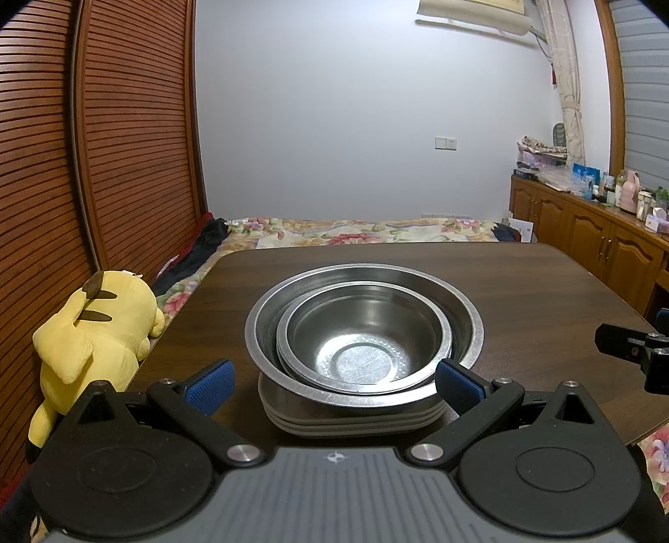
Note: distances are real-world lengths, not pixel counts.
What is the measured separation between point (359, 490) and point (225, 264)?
1.680 feet

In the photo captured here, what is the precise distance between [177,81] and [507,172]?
2269mm

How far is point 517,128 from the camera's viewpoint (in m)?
1.870

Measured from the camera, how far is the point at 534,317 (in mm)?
332

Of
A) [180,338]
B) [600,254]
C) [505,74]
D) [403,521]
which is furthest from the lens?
[505,74]

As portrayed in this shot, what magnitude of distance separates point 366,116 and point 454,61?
81.8 cm

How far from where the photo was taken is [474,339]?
194 millimetres

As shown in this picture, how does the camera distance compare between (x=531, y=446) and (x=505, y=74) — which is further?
(x=505, y=74)

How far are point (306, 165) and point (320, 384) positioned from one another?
2.122 metres

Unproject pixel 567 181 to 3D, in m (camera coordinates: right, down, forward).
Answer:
(1.408, -0.672, 1.443)

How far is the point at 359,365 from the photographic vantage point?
24.7 centimetres

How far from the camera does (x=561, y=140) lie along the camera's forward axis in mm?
1732

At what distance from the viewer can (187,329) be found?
13.53 inches

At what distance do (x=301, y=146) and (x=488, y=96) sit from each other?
1459mm

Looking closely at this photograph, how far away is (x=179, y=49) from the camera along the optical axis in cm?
89.2

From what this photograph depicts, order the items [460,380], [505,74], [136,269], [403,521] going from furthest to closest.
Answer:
[505,74] > [136,269] > [460,380] > [403,521]

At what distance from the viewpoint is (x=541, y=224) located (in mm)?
1737

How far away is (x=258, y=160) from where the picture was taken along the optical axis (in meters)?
2.055

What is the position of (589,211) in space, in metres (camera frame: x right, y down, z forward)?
(1.346, -0.430, 1.222)

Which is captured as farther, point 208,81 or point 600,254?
point 208,81

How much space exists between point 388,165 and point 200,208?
1.356 meters

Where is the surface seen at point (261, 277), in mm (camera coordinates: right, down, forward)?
(-113, -20, 458)

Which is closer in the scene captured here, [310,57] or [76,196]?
[76,196]
